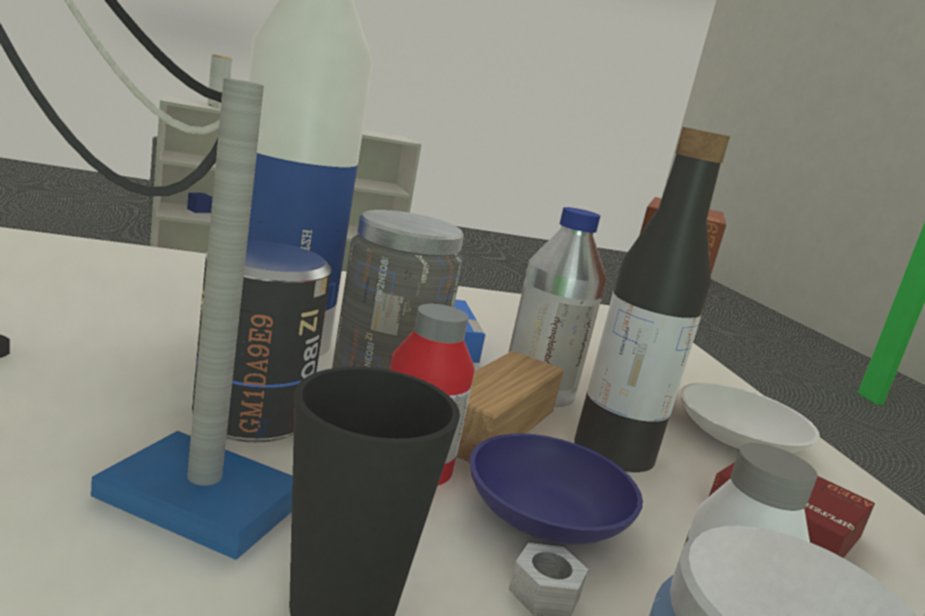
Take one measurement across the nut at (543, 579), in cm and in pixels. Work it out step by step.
Real span ≈ 3.3 cm
Edges: (514, 571), (581, 590)
Span in pixels = √((581 − 514)² + (590 − 571)²) = 70 px
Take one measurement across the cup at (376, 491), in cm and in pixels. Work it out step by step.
Real span ≈ 5.6 cm
Edges: (292, 490), (433, 493)
Span in pixels = √((433 − 292)² + (493 − 490)²) = 141 px
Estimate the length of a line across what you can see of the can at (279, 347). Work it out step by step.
Real span ≈ 12.1 cm
Edges: (269, 441), (290, 246)
Span in pixels = √((290 − 269)² + (441 − 246)²) = 196 px
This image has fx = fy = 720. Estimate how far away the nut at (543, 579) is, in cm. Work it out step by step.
Depth = focal length × real span ÷ span in pixels = 720 × 3.3 ÷ 70 = 33.9 cm
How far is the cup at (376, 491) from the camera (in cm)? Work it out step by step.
Depth = focal length × real span ÷ span in pixels = 720 × 5.6 ÷ 141 = 28.6 cm
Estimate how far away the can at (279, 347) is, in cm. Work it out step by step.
Depth = focal length × real span ÷ span in pixels = 720 × 12.1 ÷ 196 = 44.4 cm
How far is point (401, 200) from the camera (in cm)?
220.2
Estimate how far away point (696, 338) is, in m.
3.514
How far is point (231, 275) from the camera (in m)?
0.331
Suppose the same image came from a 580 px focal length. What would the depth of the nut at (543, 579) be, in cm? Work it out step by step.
Depth = focal length × real span ÷ span in pixels = 580 × 3.3 ÷ 70 = 27.3 cm
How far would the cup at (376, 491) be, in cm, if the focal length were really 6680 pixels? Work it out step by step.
Depth = focal length × real span ÷ span in pixels = 6680 × 5.6 ÷ 141 = 265.3 cm
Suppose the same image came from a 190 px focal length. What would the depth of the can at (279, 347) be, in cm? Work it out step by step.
Depth = focal length × real span ÷ span in pixels = 190 × 12.1 ÷ 196 = 11.7 cm
